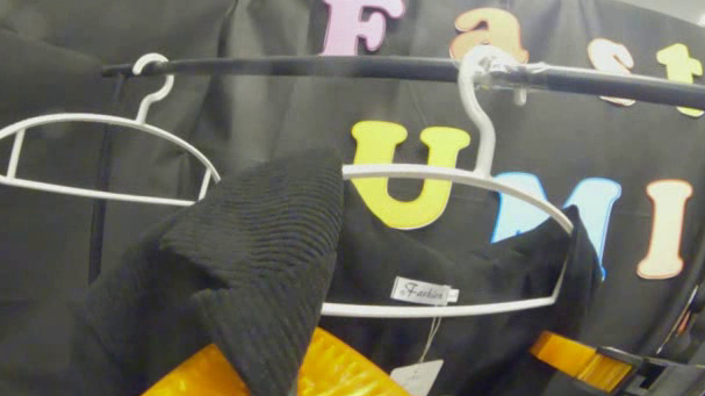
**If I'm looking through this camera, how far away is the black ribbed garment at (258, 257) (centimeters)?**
11.6 centimeters

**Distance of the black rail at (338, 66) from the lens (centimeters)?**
27.3 centimeters

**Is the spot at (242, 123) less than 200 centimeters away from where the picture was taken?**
Yes

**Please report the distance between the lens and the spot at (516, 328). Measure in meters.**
0.285 meters

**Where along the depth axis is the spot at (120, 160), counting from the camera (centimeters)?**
85.5 centimeters

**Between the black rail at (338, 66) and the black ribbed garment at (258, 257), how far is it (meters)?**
0.210 meters

